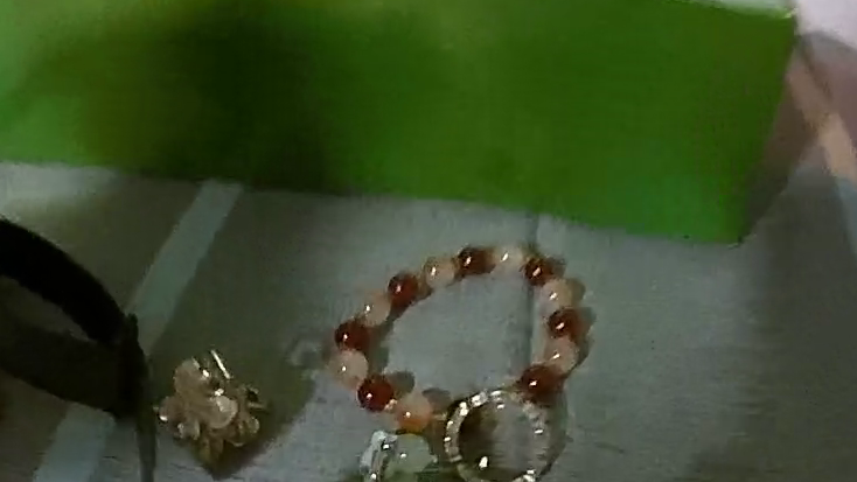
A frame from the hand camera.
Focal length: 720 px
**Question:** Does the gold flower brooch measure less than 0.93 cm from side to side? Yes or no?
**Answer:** No.

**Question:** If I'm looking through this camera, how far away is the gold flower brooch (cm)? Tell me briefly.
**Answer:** Around 14.6 cm.

